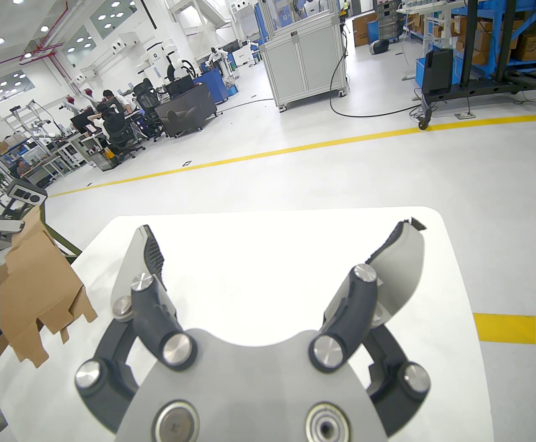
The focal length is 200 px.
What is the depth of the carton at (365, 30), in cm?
398.0
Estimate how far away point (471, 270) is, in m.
0.756
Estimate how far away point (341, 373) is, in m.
0.052
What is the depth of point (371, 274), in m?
0.075
